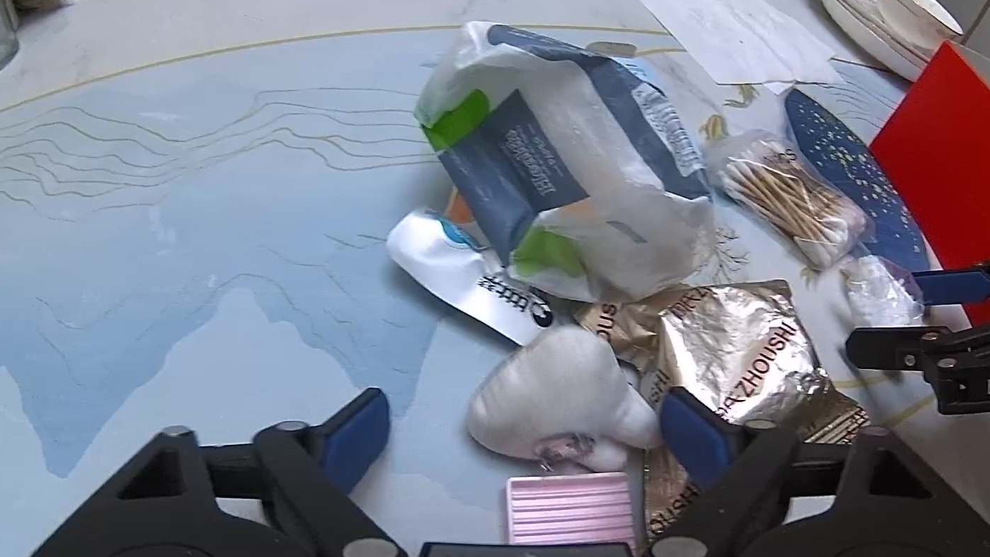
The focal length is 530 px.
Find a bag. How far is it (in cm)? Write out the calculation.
Pixel: (575, 165)
Opposite edges: (492, 24), (650, 293)
Apparent size = sqrt((650 - 492)^2 + (293 - 24)^2) = 312 px
Real size ≈ 9.9 cm
Depth = focal length * real size / apparent size = 530 * 9.9 / 312 = 16.8 cm
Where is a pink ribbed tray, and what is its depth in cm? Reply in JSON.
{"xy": [552, 508], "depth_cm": 14.8}
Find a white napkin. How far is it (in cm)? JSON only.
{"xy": [740, 38], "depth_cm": 35.5}
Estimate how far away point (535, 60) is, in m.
0.142
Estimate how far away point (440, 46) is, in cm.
27.3
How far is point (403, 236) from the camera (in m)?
0.173
